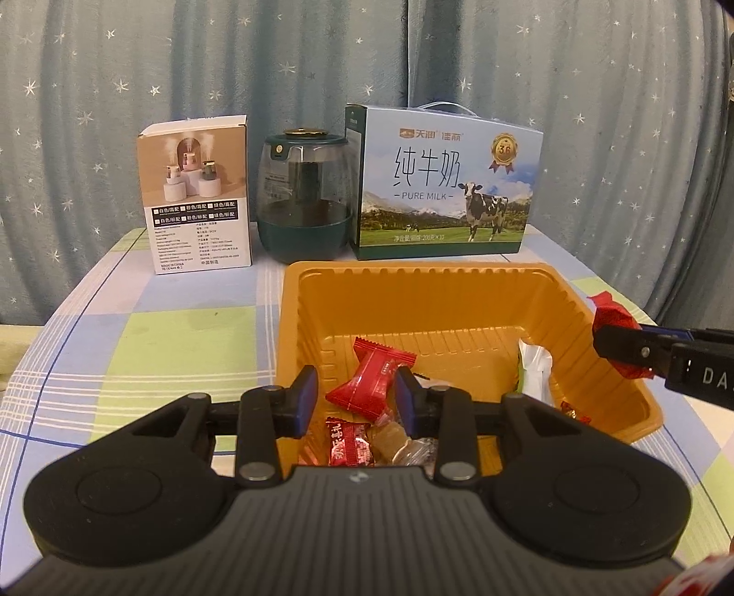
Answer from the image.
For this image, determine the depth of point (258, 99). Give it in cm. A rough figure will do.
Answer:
54 cm.
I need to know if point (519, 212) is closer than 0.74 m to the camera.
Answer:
Yep.
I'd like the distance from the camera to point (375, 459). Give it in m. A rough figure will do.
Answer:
0.21 m.
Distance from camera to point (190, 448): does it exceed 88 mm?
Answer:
Nope.
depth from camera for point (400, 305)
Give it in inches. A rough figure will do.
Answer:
12 in.
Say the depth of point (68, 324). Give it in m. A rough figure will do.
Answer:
0.29 m.
